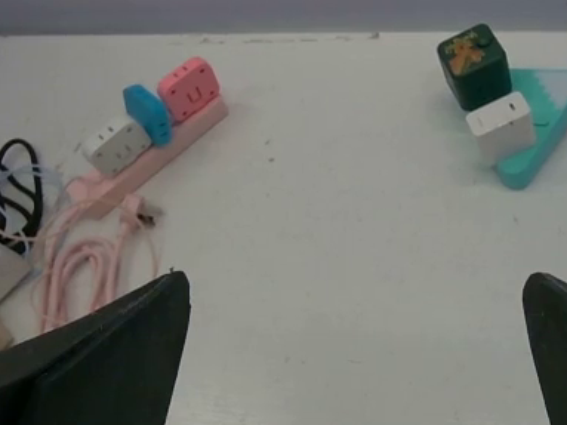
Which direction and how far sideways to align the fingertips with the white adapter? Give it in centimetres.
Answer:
12.6 right
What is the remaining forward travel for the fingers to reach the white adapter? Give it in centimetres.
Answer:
32.0
